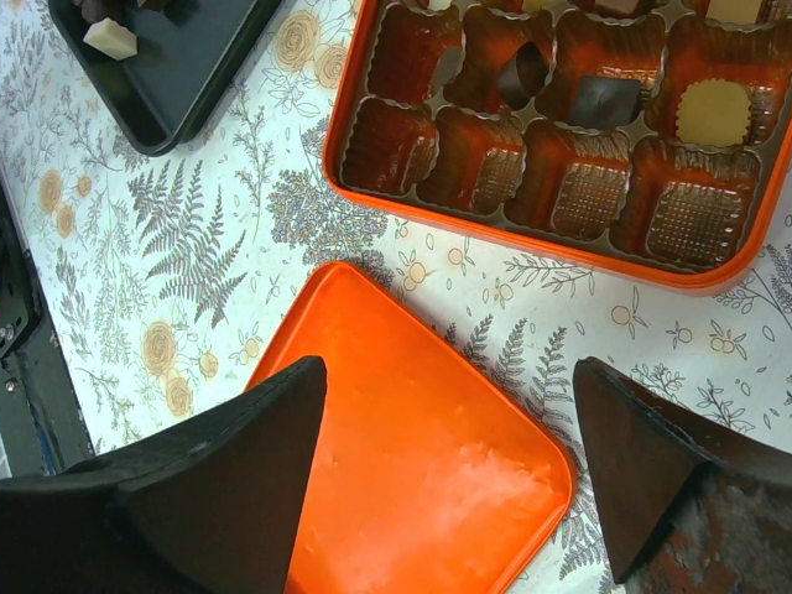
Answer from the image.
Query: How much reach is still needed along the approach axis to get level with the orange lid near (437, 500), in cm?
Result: 1.5
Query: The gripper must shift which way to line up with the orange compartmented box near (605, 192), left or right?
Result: right
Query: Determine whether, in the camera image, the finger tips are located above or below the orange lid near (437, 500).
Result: above
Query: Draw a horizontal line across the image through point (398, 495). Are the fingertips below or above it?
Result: above
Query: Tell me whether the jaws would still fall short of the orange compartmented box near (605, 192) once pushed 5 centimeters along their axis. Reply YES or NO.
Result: YES
